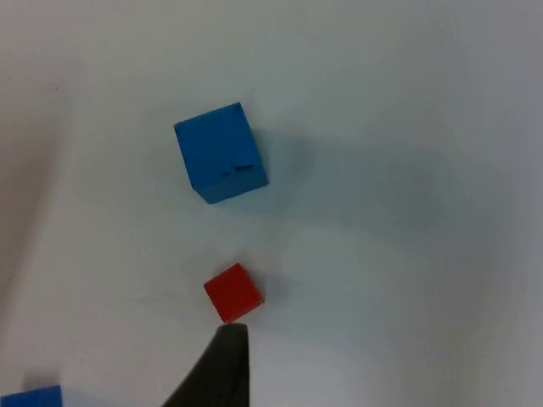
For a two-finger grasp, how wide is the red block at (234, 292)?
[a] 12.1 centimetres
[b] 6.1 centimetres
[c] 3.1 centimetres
c
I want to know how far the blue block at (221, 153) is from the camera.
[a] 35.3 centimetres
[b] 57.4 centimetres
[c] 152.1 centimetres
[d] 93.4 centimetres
a
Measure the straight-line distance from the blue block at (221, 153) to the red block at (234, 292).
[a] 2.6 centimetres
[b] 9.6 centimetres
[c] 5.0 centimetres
b
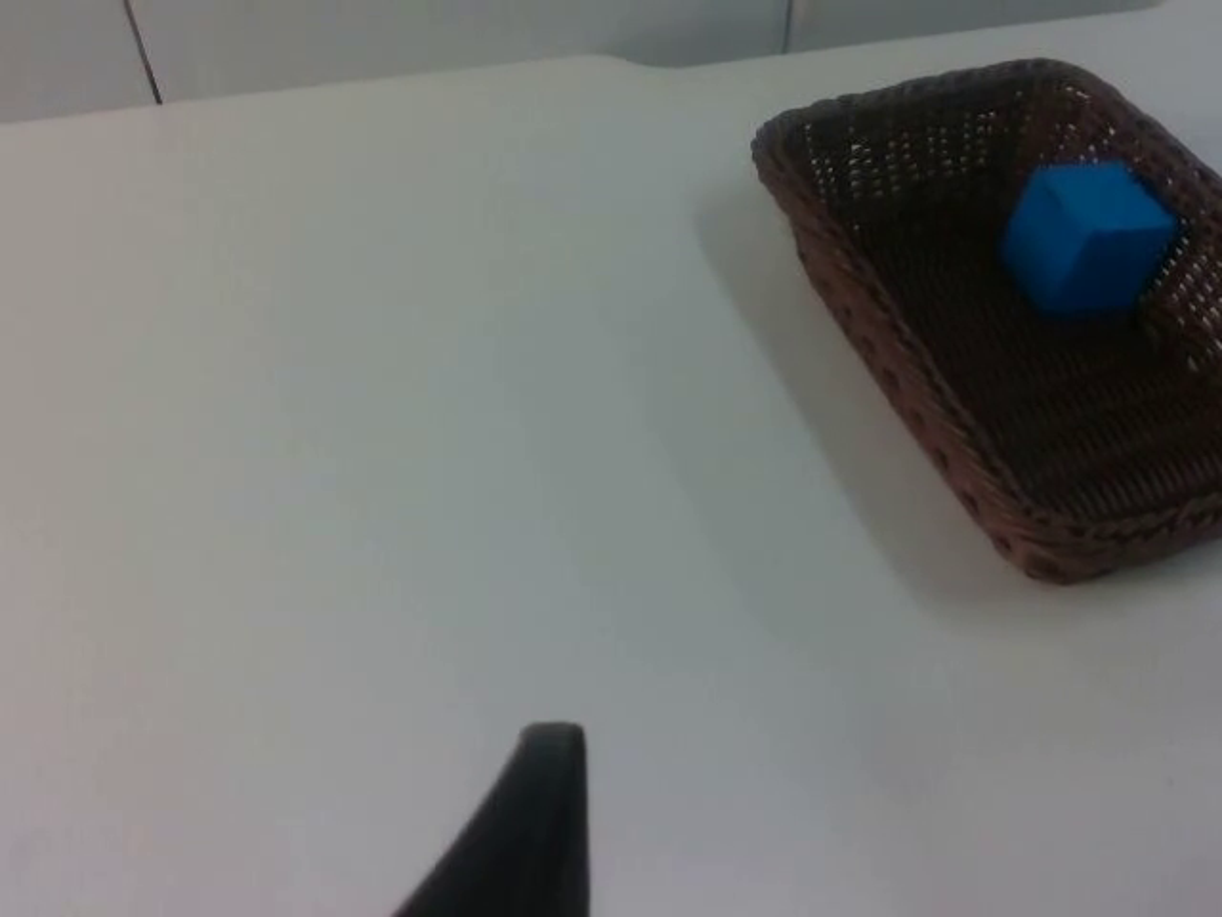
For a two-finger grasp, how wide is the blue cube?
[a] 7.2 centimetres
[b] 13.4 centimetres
a
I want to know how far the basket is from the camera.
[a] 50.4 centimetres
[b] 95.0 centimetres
a
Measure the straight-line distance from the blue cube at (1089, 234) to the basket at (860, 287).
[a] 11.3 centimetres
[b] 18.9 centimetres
a
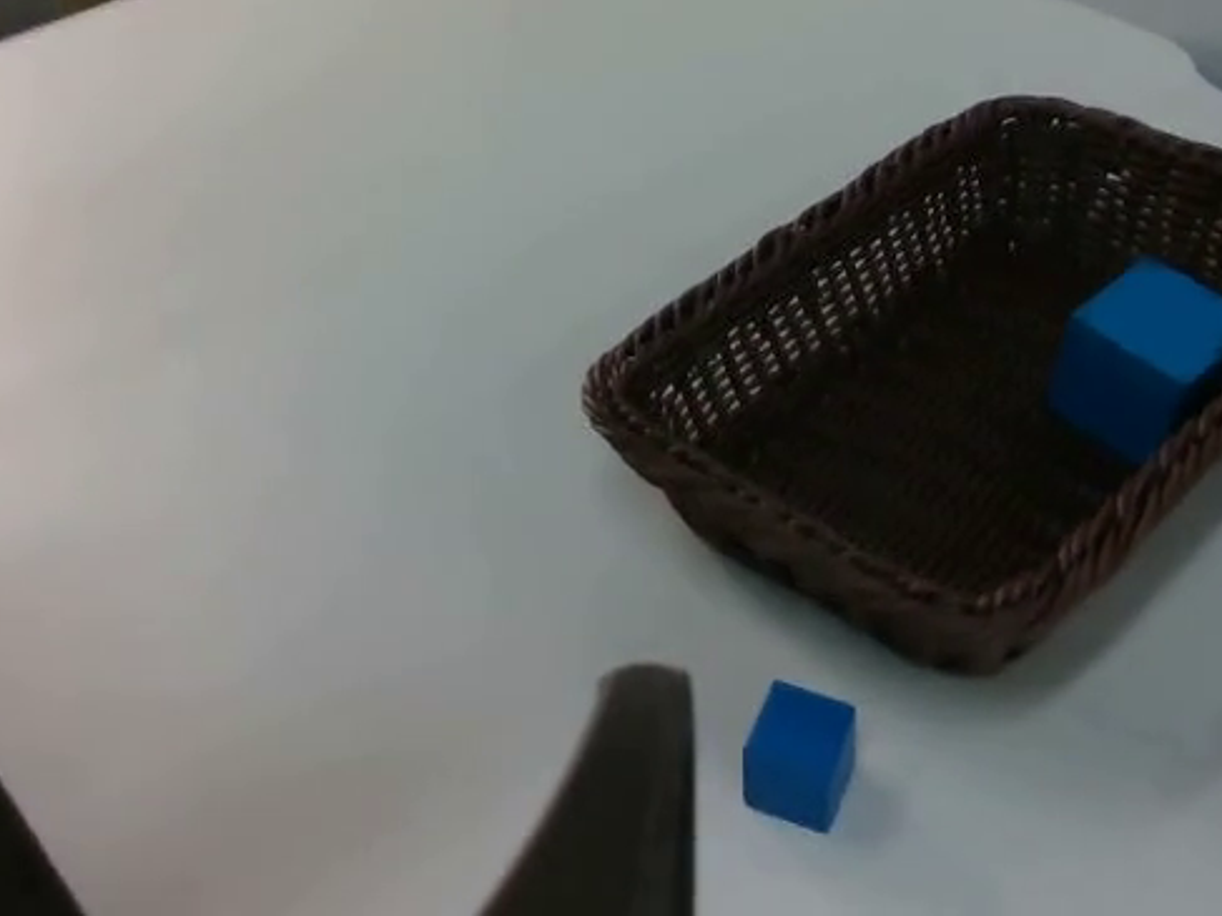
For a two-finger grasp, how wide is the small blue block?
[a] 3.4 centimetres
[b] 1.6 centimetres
a
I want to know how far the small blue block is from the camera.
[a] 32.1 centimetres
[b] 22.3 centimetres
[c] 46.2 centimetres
c
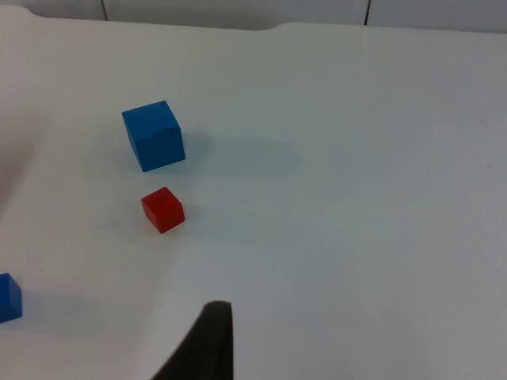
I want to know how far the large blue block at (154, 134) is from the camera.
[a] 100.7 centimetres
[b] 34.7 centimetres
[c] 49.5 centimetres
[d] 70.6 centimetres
c
